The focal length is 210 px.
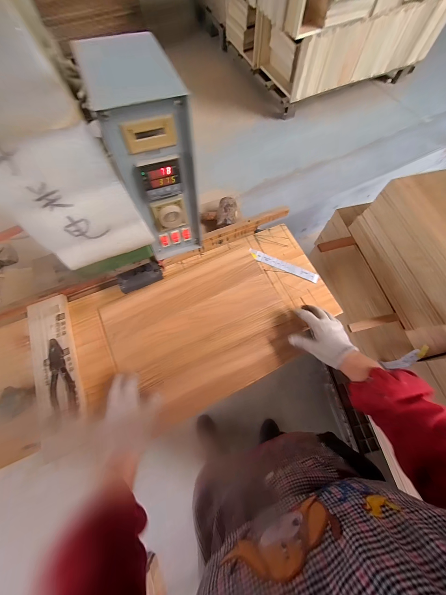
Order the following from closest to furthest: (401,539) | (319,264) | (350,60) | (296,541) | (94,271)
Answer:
(401,539)
(296,541)
(94,271)
(319,264)
(350,60)

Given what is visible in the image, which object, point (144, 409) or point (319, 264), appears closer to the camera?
point (144, 409)

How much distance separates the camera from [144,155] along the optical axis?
0.230m

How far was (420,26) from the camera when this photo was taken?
1.309 m

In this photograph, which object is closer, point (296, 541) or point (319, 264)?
point (296, 541)

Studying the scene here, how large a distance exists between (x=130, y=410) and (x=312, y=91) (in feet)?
6.458

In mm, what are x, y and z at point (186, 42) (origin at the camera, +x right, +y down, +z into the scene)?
(-310, -2194, 1851)

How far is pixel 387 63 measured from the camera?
1.434 m

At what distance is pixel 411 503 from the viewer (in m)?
0.212

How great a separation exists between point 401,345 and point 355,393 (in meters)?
0.509

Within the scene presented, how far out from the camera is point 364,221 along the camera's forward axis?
75.4 centimetres

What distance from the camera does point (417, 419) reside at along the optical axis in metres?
0.308

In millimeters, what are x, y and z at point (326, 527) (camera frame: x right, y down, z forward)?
(101, 224, 210)

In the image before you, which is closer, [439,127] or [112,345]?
[112,345]

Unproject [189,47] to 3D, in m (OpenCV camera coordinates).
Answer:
(-0.282, -2.120, 1.825)

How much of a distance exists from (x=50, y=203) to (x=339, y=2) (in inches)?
67.96

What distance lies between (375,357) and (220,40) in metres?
2.554

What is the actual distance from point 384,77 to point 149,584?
3.236 m

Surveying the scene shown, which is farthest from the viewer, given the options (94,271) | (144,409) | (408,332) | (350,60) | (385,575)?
(350,60)

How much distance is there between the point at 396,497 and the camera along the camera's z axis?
8.63 inches

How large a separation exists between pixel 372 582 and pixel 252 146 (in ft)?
6.280

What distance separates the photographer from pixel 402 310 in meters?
0.688

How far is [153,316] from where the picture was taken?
0.549 metres
